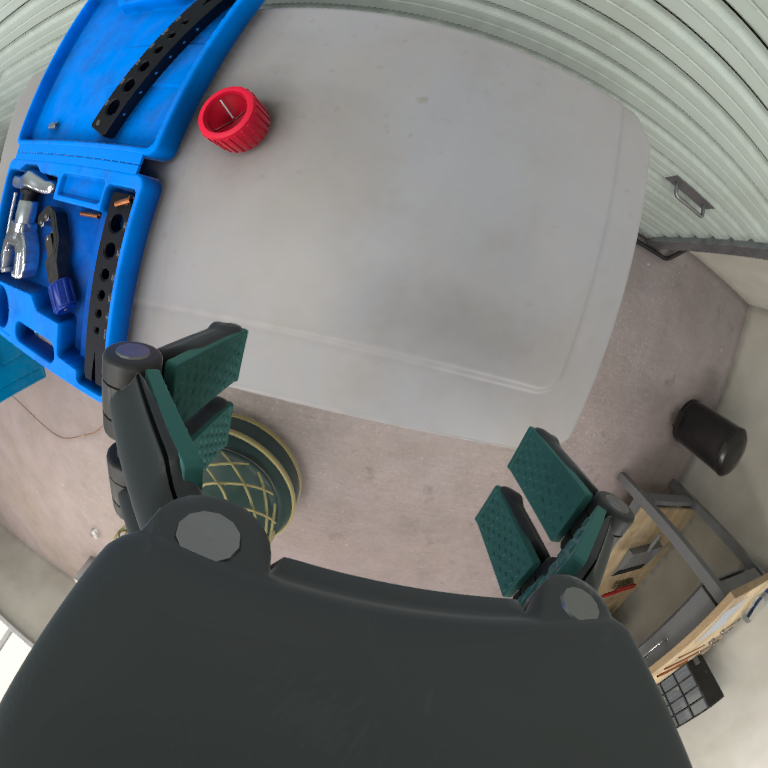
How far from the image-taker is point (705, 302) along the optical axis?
3.445 feet

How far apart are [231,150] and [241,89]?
0.06 m

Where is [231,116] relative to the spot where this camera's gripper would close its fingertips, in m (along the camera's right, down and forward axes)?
(-0.126, -0.248, 0.075)

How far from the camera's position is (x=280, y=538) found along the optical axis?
1460 millimetres

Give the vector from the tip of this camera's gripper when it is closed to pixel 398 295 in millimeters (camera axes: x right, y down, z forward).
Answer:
(16, -98, 160)

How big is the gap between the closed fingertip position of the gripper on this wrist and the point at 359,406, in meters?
0.20

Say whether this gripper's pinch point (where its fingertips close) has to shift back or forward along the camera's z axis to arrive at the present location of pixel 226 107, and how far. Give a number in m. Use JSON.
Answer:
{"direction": "forward", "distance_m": 0.067}

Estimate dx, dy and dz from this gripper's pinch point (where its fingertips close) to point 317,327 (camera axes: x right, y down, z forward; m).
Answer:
(-0.056, -0.071, 0.169)

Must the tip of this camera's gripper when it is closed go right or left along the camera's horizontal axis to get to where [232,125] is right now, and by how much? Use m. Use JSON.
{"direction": "left", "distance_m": 0.123}

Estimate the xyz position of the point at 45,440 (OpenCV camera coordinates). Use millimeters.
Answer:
(-2084, 348, 1312)

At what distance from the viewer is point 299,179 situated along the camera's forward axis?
0.820 feet

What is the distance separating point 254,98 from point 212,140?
48 millimetres

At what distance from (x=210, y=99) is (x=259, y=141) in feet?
0.20

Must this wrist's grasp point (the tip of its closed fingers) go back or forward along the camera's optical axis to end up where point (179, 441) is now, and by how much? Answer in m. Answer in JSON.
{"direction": "back", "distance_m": 0.079}

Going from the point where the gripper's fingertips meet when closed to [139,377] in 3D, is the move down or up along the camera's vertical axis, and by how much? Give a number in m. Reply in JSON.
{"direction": "up", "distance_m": 0.022}

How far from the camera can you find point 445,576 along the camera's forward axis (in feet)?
5.12

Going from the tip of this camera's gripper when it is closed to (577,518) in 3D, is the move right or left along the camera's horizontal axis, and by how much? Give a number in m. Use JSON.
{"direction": "right", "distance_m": 0.063}

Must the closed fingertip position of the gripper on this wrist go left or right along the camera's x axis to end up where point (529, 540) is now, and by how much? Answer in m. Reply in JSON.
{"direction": "right", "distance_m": 0.055}

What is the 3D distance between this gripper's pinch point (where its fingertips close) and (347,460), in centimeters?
121.2

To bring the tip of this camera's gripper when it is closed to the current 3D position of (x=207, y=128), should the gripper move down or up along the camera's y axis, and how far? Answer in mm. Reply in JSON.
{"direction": "up", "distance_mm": 228}
